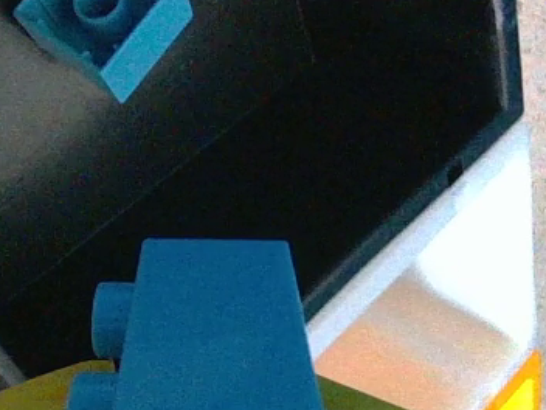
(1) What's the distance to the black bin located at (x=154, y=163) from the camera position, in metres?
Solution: 0.202 m
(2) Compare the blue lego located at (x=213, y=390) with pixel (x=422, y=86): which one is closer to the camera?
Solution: The blue lego located at (x=213, y=390)
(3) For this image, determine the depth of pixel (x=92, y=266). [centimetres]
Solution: 18.6 cm
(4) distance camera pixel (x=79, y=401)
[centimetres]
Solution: 6.2 cm
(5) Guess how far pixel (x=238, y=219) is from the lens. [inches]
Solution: 7.2 in
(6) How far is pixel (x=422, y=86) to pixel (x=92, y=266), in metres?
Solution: 0.120 m
